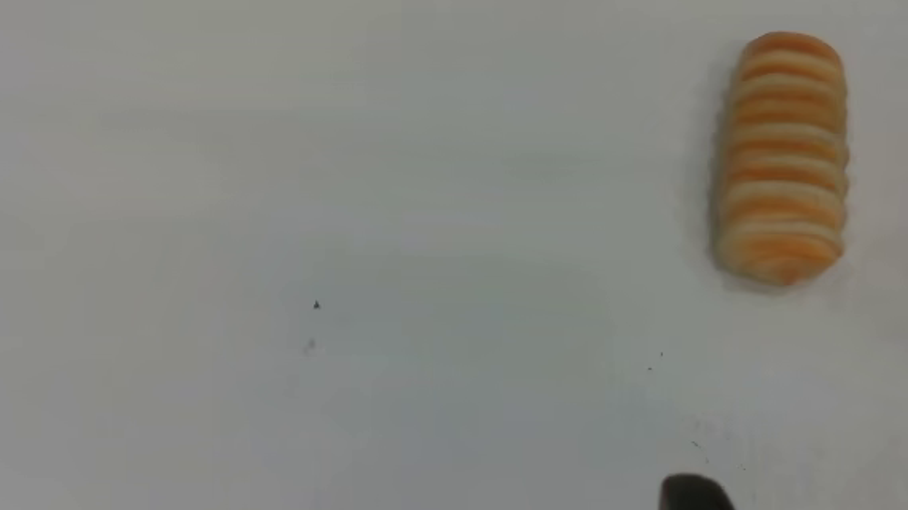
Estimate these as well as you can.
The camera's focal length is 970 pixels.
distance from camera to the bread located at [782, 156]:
48.8 centimeters.
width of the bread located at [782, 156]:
6.5 centimeters.
